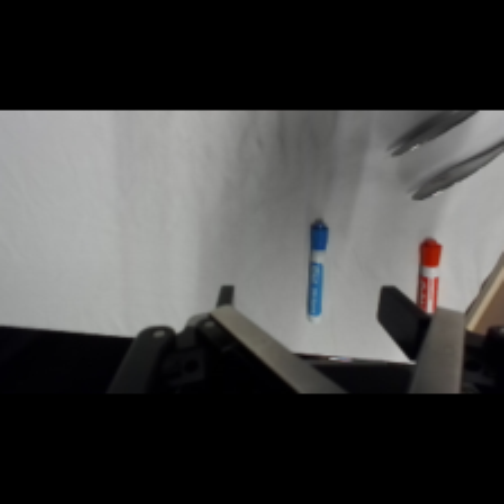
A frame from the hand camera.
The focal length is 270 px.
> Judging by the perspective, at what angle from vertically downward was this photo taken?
20 degrees
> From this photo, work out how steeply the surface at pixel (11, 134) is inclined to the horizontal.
0 degrees
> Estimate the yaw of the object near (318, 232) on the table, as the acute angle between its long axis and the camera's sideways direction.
87 degrees
